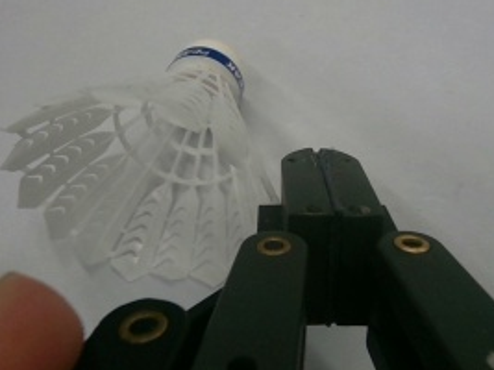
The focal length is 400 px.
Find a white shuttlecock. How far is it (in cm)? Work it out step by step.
Position in the image: (137, 160)
Edge pixels: (48, 231), (249, 145)
Size in the image = √((249 - 48)² + (231 - 145)²) = 219 px
Physical size ≈ 7.0 cm
Distance from the camera = focal length · physical size / size in the image = 400 · 7.0 / 219 = 12.8 cm
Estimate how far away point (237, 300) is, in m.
0.061
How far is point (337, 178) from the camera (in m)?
0.095
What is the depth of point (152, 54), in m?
0.172
